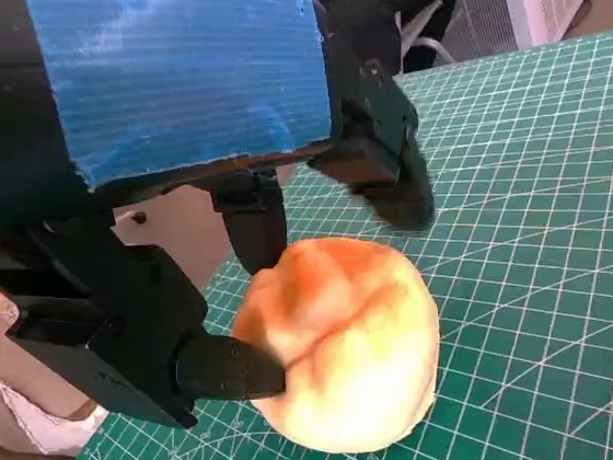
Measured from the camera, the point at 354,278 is 13.5 centimeters away.
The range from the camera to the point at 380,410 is 12.0 centimeters.
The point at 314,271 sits 13.6 centimeters from the camera.
